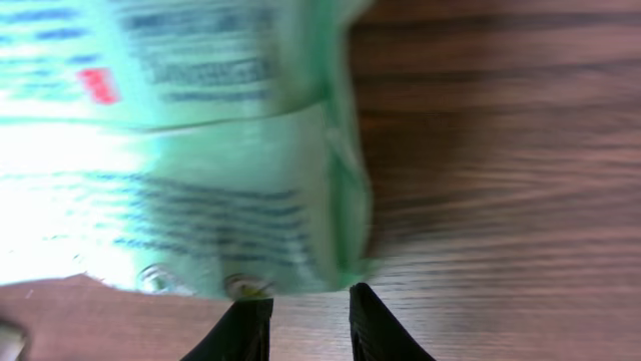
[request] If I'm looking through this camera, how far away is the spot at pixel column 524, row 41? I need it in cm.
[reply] 5.8 centimetres
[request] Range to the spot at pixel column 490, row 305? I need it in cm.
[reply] 9.8 centimetres
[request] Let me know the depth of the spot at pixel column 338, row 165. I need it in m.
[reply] 0.064 metres
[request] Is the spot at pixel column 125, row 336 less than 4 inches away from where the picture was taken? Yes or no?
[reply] no
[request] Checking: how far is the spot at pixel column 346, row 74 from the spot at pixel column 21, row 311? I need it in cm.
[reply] 16.6 centimetres
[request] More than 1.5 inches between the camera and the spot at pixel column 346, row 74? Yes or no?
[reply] yes
